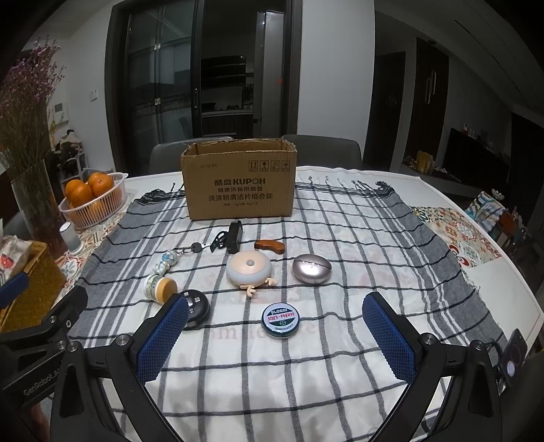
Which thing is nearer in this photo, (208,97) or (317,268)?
(317,268)

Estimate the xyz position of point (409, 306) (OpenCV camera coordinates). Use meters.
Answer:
(0.219, 0.117, 0.276)

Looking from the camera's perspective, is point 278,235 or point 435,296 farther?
point 278,235

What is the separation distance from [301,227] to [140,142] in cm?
174.8

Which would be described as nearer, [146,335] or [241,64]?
[146,335]

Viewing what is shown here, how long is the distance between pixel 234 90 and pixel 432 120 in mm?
3195

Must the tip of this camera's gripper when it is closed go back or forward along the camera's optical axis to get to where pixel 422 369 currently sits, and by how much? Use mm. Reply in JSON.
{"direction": "back", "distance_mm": 83}

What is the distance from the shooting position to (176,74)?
1.130 m

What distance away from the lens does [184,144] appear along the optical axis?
724mm

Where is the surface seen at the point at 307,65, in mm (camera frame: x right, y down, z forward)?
(234, -1199, 1126)

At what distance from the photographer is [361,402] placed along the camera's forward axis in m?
0.168

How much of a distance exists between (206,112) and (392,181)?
321.7 centimetres

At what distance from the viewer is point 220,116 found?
2951 mm

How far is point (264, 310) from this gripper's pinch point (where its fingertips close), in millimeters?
148

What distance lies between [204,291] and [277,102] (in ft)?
5.479

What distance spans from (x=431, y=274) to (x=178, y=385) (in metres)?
0.462

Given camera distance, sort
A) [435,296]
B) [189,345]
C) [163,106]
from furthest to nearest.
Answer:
[163,106] > [435,296] > [189,345]

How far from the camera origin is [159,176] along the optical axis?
0.694 m

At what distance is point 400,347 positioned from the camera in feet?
0.210

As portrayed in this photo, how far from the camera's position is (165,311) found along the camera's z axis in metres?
0.085

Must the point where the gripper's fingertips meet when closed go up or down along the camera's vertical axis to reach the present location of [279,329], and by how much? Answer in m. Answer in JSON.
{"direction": "down", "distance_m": 0.080}

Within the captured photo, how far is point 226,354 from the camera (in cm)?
22.3

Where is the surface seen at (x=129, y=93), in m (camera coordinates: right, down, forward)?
(-1.215, -1.169, 1.124)

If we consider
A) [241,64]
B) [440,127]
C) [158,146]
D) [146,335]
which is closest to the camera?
[146,335]

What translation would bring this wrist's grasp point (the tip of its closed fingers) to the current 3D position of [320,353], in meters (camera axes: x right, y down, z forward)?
(0.055, 0.112, 0.097)

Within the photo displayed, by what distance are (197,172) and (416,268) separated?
47.4 centimetres

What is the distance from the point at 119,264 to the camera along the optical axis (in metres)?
0.327
